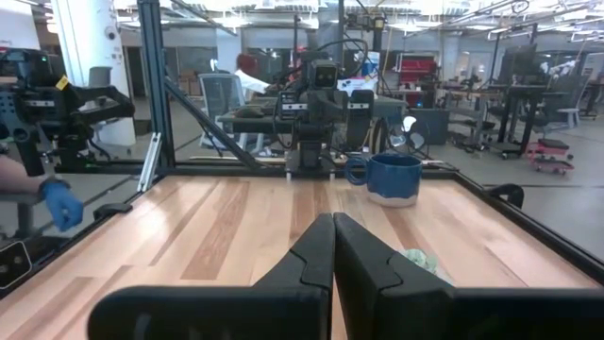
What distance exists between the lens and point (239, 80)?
2727 millimetres

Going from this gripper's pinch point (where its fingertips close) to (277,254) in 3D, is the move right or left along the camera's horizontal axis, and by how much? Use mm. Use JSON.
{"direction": "left", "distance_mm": 47}

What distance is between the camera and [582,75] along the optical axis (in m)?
3.89

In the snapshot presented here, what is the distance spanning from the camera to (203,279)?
0.38 metres

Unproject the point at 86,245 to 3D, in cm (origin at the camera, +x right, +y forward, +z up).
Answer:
(-32.0, 44.8, -10.8)

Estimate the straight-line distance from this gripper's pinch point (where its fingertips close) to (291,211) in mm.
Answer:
470

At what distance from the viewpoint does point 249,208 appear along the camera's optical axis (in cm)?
58.0

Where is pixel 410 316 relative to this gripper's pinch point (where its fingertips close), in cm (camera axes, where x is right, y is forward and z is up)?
(0.6, -6.2, -0.4)

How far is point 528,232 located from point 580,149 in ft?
16.37

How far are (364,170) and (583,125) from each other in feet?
17.00

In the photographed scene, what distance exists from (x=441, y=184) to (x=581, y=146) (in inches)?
196.50

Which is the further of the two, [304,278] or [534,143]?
[534,143]

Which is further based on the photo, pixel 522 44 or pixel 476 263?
pixel 522 44

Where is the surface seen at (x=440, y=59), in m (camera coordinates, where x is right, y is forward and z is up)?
(1.866, 4.145, 1.534)

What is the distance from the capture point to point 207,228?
0.51 m

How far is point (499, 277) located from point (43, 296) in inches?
21.90

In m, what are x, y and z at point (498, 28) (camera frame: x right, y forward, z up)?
(2.580, 4.001, 1.886)

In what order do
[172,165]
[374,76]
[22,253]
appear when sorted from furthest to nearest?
[374,76] > [172,165] > [22,253]

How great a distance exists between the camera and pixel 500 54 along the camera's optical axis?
4049 mm

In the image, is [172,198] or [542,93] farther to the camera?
[542,93]

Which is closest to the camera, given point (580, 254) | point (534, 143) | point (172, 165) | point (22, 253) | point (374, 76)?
point (22, 253)

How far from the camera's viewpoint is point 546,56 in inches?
154.38

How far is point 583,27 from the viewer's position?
3833 mm

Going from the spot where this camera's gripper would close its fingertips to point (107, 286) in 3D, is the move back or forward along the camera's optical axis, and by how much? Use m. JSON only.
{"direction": "forward", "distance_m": 0.254}

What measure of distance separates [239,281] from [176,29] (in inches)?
172.68

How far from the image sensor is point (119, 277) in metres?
0.38

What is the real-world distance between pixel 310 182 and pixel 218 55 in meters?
3.85
